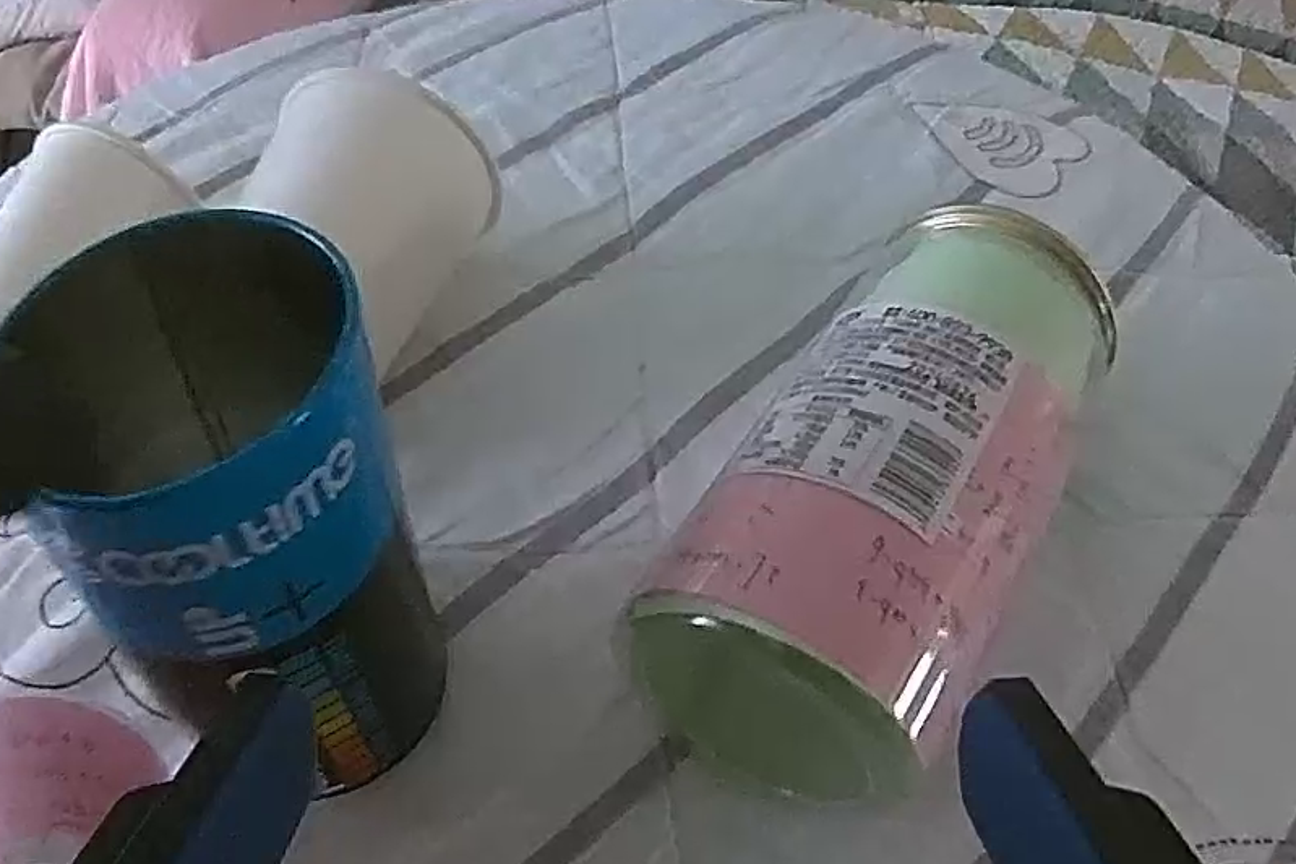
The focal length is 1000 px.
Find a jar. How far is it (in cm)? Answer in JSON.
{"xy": [816, 621], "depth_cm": 16.0}
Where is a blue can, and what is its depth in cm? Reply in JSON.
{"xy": [240, 534], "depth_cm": 13.2}
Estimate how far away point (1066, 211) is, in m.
0.32
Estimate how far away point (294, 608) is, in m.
0.15
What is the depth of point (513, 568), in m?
0.24
